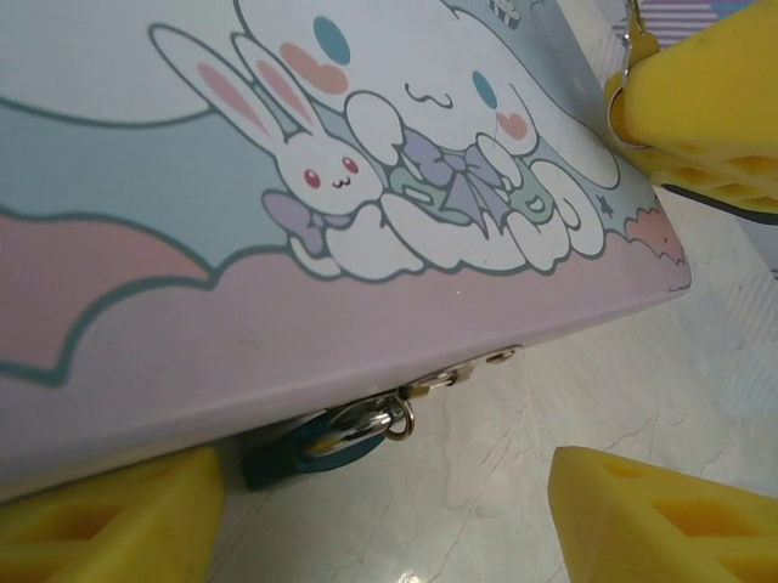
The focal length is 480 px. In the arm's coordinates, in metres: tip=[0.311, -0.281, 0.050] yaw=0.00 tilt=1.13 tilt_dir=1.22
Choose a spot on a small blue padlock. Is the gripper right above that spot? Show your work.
Small blue padlock: at (306, 443)
Spot straight below the gripper: (306, 496)
Gap right in the image ≈ -0.015 m
Gap up in the image ≈ 0.005 m
Image right, in the arm's axes = (cos(yaw), sin(yaw)) = (cos(0.00), sin(0.00)) = (1.000, 0.000)
Image up, in the arm's axes = (-sin(yaw), cos(yaw)) = (0.000, 1.000)
Move = gap right · image right + gap up · image up = -0.015 · (1.000, 0.000) + 0.005 · (0.000, 1.000) = (-0.015, 0.005) m
Target = tip + move = (0.311, -0.281) + (-0.015, 0.005) = (0.296, -0.276) m
Length of the move = √((-0.015)² + 0.005²) = 0.016 m
Lined up (within 0.02 m)? 0.016 < 0.02, so yes
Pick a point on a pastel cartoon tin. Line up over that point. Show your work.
Pastel cartoon tin: at (243, 292)
Spot straight below the gripper: (306, 496)
Gap right in the image ≈ -0.047 m
Gap up in the image ≈ 0.002 m
Image right, in the arm's axes = (cos(yaw), sin(yaw)) = (cos(0.00), sin(0.00)) = (1.000, 0.000)
Image up, in the arm's axes = (-sin(yaw), cos(yaw)) = (0.000, 1.000)
Move = gap right · image right + gap up · image up = -0.047 · (1.000, 0.000) + 0.002 · (0.000, 1.000) = (-0.047, 0.002) m
Target = tip + move = (0.311, -0.281) + (-0.047, 0.002) = (0.264, -0.279) m
Length of the move = √((-0.047)² + 0.002²) = 0.047 m
Lined up to begin with (within 0.02 m)? 0.047 ≥ 0.02, so no
